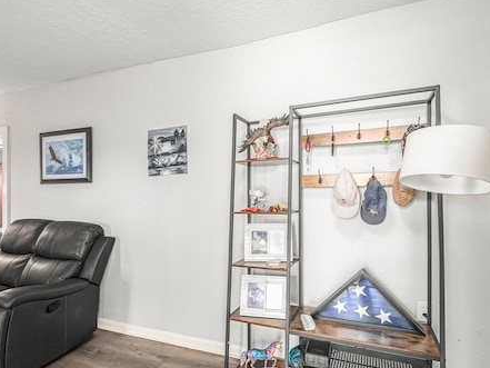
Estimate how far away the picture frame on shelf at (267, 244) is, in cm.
192.6
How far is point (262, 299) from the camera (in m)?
1.865
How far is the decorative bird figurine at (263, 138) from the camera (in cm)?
195.6
